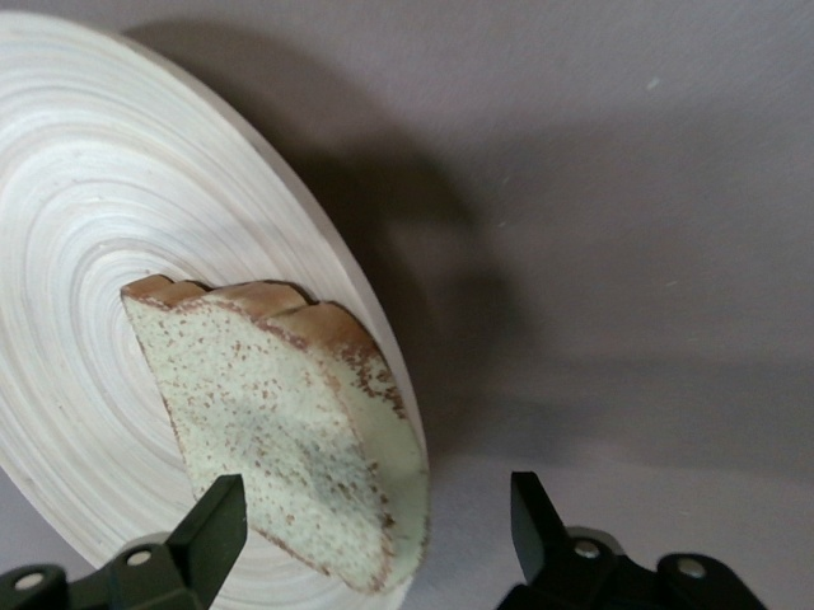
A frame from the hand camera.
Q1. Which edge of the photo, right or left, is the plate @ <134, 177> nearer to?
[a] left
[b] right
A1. a

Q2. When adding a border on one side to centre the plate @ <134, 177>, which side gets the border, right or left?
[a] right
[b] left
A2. b

